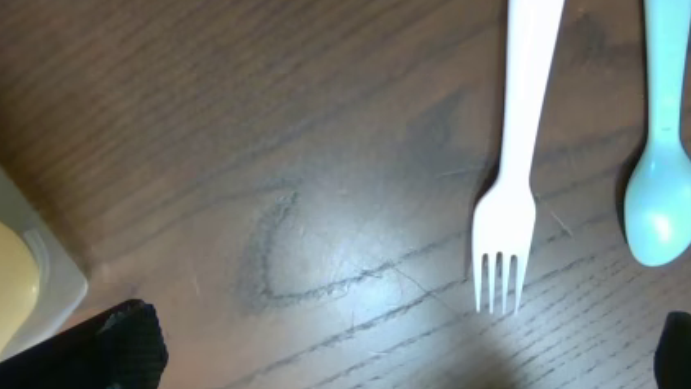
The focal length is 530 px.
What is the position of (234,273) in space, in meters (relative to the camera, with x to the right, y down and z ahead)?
(-0.047, 0.034, 0.237)

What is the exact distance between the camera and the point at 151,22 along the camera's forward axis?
20.3 cm

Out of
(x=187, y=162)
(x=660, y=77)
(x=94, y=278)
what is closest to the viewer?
(x=660, y=77)

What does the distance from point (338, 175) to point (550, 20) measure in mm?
101

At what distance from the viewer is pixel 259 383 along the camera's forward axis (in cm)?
25.6

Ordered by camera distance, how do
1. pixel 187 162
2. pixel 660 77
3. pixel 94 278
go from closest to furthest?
pixel 660 77 < pixel 187 162 < pixel 94 278

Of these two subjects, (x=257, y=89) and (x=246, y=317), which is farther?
(x=246, y=317)

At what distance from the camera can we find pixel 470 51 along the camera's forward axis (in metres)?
0.196

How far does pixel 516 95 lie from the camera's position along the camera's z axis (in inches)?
7.62

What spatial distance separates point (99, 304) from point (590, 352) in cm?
22.0

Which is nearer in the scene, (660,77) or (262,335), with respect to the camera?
(660,77)

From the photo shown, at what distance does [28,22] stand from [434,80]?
0.507ft

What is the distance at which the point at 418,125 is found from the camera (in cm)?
20.8

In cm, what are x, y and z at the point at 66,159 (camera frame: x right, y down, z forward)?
(-11.1, -1.5, 22.5)

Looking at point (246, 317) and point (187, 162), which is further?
point (246, 317)

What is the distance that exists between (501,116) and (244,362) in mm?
158

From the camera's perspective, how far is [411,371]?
248 millimetres

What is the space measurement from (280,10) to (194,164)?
0.234ft

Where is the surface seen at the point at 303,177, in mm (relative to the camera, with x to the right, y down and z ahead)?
(-16, -7, 219)

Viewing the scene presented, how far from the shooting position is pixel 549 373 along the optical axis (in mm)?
243

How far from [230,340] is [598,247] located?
0.549ft

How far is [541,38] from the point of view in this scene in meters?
0.185

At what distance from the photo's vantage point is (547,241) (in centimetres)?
22.1
